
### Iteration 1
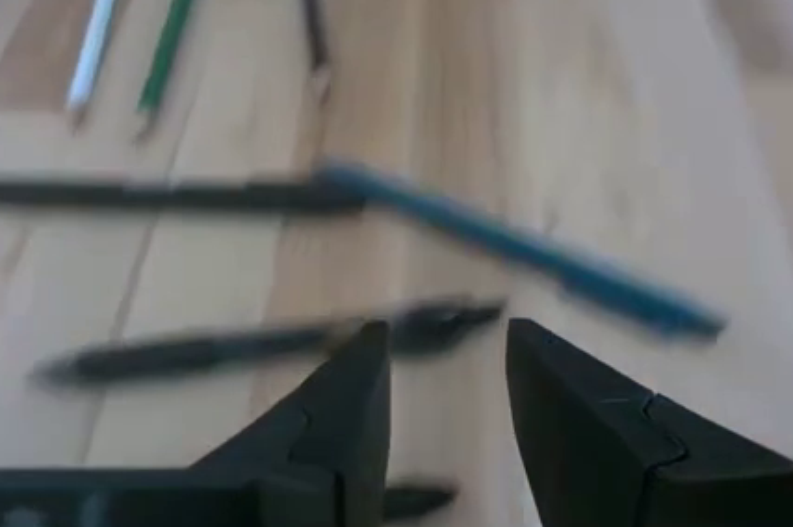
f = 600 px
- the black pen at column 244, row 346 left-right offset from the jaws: Left by 2.2 inches

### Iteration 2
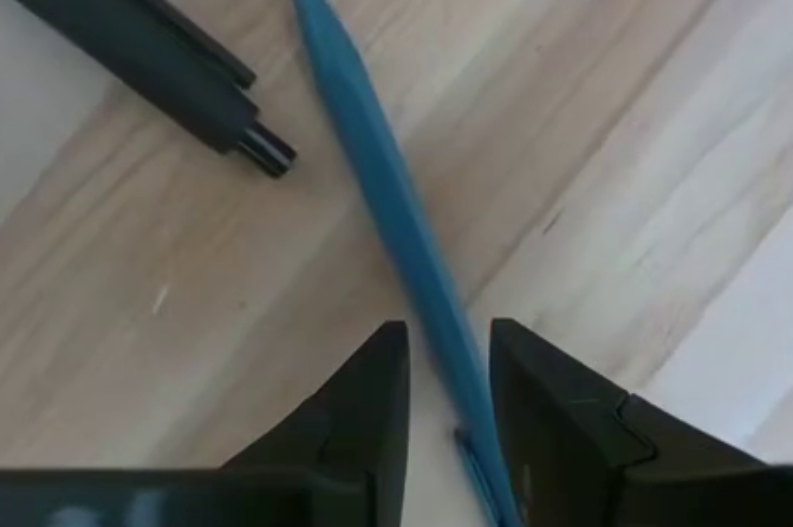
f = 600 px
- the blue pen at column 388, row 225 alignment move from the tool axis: Left by 0.4 inches, up by 0.7 inches
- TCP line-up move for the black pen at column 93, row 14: Left by 2.1 inches, up by 2.2 inches

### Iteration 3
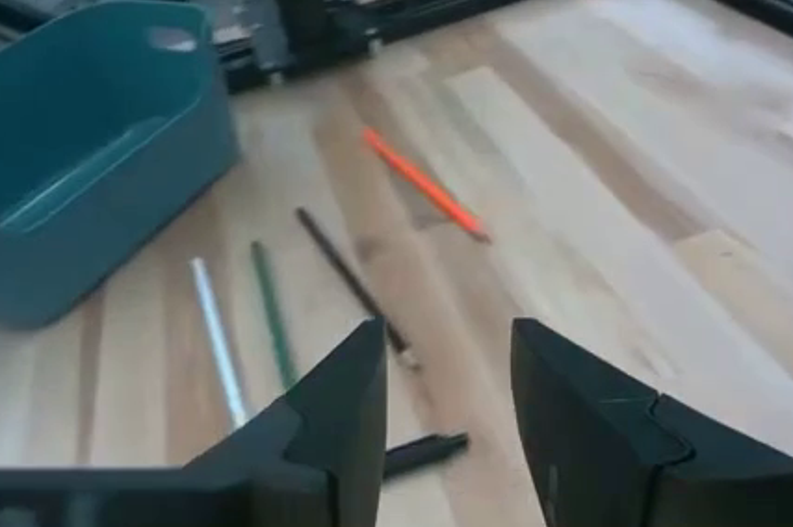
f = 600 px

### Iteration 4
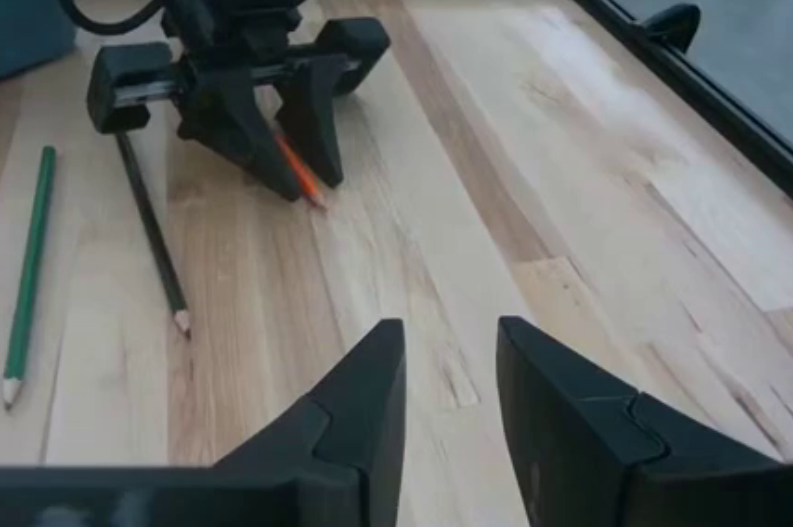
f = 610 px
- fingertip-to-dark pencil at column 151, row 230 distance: 9.8 inches
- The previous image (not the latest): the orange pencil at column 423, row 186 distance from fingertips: 13.3 inches
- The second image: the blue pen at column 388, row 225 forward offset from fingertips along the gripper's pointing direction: 0.4 inches
